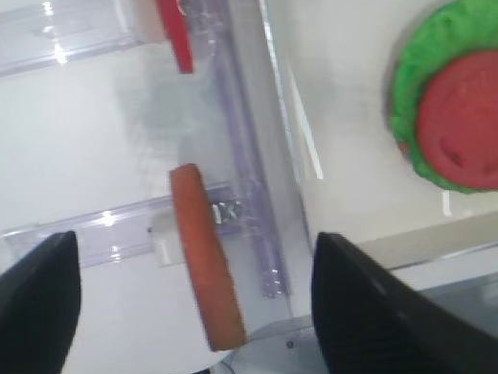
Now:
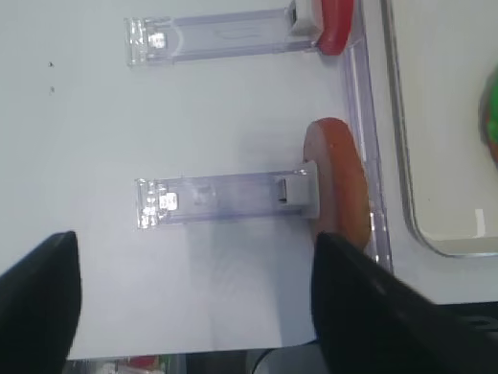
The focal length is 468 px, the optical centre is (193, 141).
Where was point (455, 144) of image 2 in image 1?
[356, 136]
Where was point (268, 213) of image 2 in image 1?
[144, 251]
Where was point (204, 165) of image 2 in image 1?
[57, 209]
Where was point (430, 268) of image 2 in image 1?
hidden
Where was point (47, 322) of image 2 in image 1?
on the gripper
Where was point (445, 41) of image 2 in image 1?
[343, 5]
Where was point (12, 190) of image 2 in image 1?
out of view
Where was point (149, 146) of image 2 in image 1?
out of view
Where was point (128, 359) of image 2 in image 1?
out of view
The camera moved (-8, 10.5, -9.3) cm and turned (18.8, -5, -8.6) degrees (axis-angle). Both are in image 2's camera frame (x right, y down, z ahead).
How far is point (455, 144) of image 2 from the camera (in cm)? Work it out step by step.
Same point in image 1: (356, 136)
Lens distortion: small
Without the rotation = (356, 136) rotated by (-18.8, 5, 8.6) degrees = (402, 328)
Disparity in y = 328 - 144 = 184 px
Pixels from centre = 328 - 141 = 187 px
Depth = (focal length × move down - pixels from centre × move ahead) / disparity = (468 × 10.5 - 187 × (-9.3)) / 184 = (4914 - (-1739.1)) / 184 = 6653.1 / 184 = 36.2 cm
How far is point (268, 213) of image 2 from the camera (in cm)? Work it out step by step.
Same point in image 1: (144, 251)
Lens distortion: small
Without the rotation = (144, 251) rotated by (-18.8, 5, 8.6) degrees = (150, 424)
Disparity in y = 424 - 213 = 211 px
Pixels from centre = 424 - 141 = 283 px
Depth = (focal length × move down - pixels from centre × move ahead) / disparity = (468 × 10.5 - 283 × (-9.3)) / 211 = (4914 - (-2631.9)) / 211 = 7545.9 / 211 = 35.8 cm
